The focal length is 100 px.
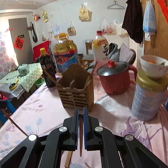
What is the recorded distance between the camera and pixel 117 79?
0.42m

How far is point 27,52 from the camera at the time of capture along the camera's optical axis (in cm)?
266.6

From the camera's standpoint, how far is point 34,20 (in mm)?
2354

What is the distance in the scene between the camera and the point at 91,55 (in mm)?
2443

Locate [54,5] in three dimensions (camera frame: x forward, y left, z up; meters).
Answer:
(2.060, 0.831, 2.259)

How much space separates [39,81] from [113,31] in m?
2.11

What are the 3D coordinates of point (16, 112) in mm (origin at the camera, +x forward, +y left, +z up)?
(437, 379, -159)

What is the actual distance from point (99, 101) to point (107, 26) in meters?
2.23

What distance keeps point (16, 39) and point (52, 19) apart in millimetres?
1203

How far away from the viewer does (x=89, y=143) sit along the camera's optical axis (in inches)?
2.52

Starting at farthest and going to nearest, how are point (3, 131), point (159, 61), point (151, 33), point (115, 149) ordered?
point (151, 33) → point (3, 131) → point (159, 61) → point (115, 149)

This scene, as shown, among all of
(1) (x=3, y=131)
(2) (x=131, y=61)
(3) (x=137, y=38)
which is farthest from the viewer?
(3) (x=137, y=38)

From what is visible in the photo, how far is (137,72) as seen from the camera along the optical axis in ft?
1.42

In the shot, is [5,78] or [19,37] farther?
[19,37]

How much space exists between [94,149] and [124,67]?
0.43m

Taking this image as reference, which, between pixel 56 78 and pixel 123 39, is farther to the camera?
pixel 123 39

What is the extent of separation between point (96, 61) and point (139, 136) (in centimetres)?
47.0

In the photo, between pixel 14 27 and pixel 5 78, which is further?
pixel 14 27

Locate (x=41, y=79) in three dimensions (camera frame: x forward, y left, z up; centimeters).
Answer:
(204.5, 95.1, 10.5)

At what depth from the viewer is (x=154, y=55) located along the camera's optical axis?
0.72 meters

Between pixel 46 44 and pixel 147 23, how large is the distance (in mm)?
2674

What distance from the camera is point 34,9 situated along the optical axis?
7.079 ft

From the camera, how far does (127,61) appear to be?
3.098 ft
